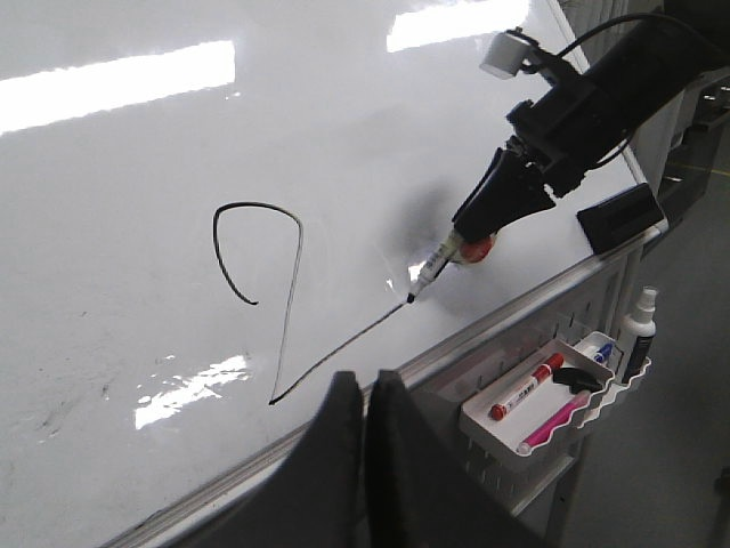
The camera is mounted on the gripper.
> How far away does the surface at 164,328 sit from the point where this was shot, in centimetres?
34.8
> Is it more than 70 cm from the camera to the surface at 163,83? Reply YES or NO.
NO
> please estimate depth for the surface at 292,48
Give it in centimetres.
45.3
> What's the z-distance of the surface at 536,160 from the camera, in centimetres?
42.5
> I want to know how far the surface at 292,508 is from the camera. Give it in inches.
2.7
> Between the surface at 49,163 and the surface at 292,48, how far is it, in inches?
8.2
